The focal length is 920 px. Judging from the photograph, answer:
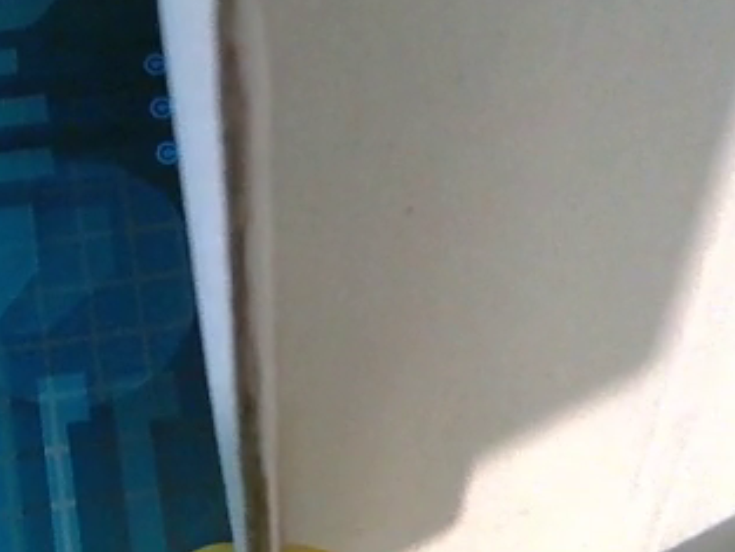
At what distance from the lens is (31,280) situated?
64.2 cm

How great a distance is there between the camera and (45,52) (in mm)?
677

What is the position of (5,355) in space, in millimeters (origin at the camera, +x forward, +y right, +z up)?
(628, -256, -57)

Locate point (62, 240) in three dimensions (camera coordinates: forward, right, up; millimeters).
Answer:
(652, -223, 26)

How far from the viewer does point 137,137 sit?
0.679 meters

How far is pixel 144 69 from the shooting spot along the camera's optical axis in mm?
690

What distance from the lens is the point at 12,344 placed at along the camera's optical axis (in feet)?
2.068

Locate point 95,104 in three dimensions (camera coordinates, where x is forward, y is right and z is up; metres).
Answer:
(0.677, -0.206, 0.130)

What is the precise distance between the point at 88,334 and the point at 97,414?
0.188ft

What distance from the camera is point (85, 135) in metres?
0.671

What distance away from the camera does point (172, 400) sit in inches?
25.37

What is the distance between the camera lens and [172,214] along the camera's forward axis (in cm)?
67.2

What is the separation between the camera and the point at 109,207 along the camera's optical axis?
66.4cm
